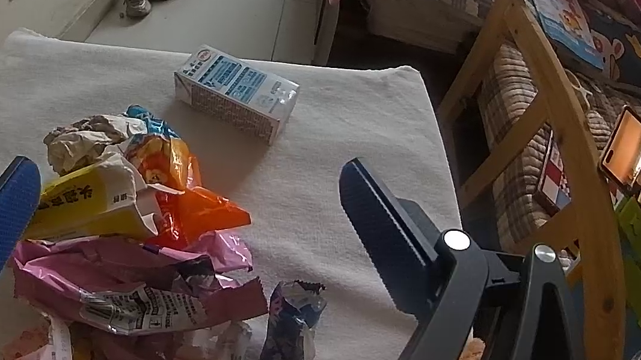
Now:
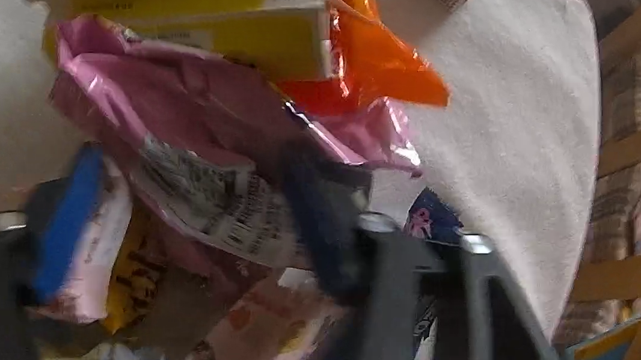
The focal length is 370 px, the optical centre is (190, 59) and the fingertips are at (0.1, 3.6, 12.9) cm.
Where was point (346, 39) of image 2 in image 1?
[172, 204]
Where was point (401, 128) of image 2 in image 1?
[230, 244]
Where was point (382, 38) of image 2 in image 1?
[194, 197]
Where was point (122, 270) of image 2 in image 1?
out of view
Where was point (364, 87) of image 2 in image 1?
[186, 231]
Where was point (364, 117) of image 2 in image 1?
[203, 244]
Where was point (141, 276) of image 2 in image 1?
out of view
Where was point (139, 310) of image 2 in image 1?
out of view
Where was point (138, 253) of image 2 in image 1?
out of view
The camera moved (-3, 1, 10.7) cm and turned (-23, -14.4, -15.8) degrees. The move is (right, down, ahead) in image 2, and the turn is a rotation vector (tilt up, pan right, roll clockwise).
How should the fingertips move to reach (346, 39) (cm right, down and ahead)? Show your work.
Match in image 1: (172, 204)
Lens distortion: too large to triangulate
Depth by eye ≈ 14.3 cm
Right of the camera ≈ 6.4 cm
Down from the camera ≈ -0.8 cm
From the fingertips = (right, down, depth) - fingertips = (6.4, -0.8, 14.3) - (0.1, 3.6, 12.9) = (6.3, -4.4, 1.4) cm
Would closing now pinch that exact spot? no
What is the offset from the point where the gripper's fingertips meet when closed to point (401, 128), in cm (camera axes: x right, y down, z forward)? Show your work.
Match in image 1: (230, 244)
Lens distortion: too large to triangulate
Depth by eye ≈ 14.7 cm
Right of the camera ≈ 9.6 cm
Down from the camera ≈ 3.2 cm
From the fingertips = (right, down, depth) - fingertips = (9.6, 3.2, 14.7) - (0.1, 3.6, 12.9) = (9.5, -0.4, 1.8) cm
Would closing now pinch that exact spot? no
